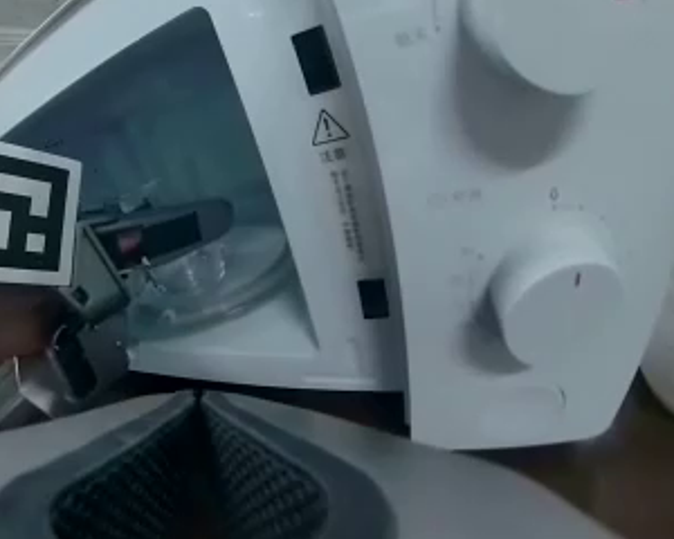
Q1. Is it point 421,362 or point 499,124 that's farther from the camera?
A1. point 421,362

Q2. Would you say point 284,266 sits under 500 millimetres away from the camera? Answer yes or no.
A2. yes

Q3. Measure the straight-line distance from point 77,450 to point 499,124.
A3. 129 millimetres

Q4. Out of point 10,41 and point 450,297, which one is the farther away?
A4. point 10,41

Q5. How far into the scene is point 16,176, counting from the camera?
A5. 98 millimetres

